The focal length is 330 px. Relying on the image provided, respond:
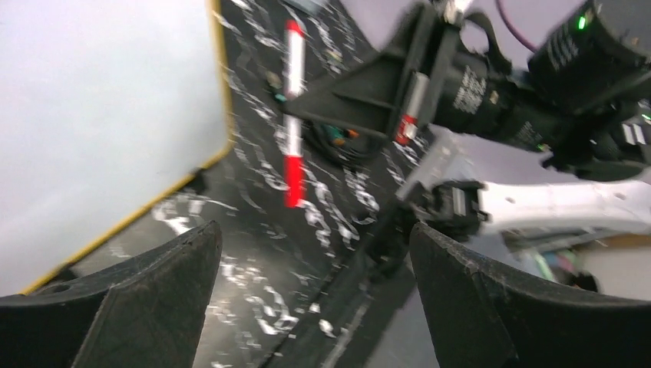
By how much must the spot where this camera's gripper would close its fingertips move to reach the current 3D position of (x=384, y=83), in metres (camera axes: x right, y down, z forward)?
(0.051, -0.095, 0.098)

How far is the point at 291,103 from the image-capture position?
25.1 cm

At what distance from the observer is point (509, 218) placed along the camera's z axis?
437mm

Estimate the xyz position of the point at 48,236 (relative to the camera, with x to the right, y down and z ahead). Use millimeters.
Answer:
(-216, 39, 261)

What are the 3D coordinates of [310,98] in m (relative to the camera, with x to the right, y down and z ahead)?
(-0.007, -0.067, 0.251)

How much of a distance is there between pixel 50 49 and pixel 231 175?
238 mm

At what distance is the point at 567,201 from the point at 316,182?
1.097 ft

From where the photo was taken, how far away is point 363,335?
46.9 cm

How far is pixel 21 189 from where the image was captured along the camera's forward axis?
22.9 centimetres

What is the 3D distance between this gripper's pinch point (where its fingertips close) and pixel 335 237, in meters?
0.348

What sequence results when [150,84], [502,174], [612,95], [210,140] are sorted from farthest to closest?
[502,174] → [210,140] → [150,84] → [612,95]

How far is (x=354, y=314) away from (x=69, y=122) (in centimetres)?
40.1

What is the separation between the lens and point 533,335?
63mm

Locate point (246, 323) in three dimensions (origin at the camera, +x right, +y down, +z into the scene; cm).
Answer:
(-8.5, 15.8, 38.3)

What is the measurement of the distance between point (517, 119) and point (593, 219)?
0.919 ft

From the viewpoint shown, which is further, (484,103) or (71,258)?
(71,258)

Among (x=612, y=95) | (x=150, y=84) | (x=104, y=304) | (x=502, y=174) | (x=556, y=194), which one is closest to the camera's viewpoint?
(x=104, y=304)

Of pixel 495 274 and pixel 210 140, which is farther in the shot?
pixel 210 140

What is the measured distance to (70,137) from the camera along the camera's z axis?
0.240 m

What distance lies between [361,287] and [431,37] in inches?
14.34

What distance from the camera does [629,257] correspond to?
2451 millimetres

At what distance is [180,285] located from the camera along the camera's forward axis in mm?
104

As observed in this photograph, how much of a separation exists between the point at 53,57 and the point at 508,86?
12.12 inches

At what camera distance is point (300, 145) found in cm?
51.0

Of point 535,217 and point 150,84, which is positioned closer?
point 150,84

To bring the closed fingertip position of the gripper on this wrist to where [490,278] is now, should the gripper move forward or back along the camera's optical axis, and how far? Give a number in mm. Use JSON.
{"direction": "back", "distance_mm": 68}

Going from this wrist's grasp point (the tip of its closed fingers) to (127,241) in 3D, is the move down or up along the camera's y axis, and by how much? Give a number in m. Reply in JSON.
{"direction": "down", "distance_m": 0.038}
